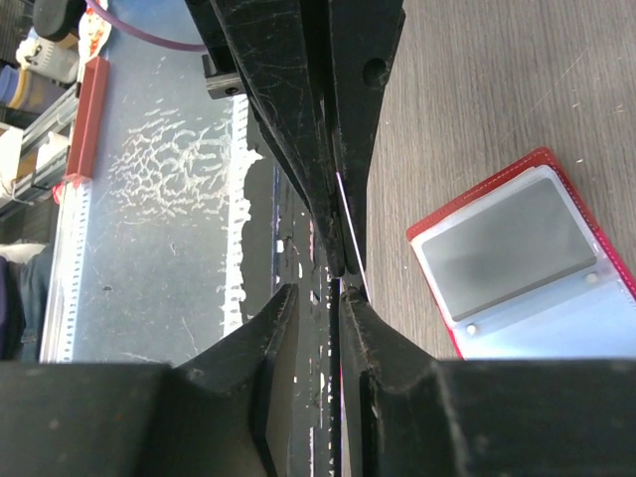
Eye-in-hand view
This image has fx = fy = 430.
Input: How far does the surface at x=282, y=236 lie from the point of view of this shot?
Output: 38.5 cm
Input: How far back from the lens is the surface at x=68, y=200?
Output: 72.1 cm
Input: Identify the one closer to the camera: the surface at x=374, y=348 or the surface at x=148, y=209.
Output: the surface at x=374, y=348
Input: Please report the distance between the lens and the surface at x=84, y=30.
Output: 79.5 cm
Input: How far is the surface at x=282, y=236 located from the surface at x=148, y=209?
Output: 24.1 cm
